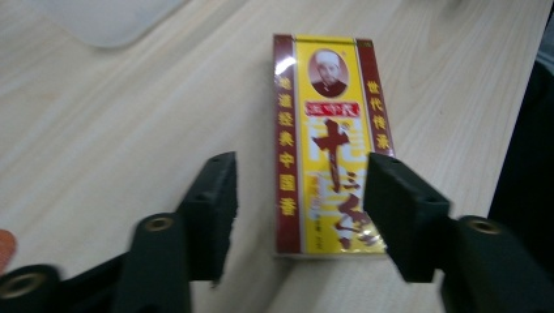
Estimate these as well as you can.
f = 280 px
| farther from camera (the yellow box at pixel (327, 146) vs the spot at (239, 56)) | The spot at (239, 56) |
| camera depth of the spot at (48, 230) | 0.133 metres |
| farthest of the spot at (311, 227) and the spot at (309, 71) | The spot at (309, 71) |
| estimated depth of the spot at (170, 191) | 0.146 metres |
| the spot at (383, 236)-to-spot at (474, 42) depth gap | 0.125 metres |
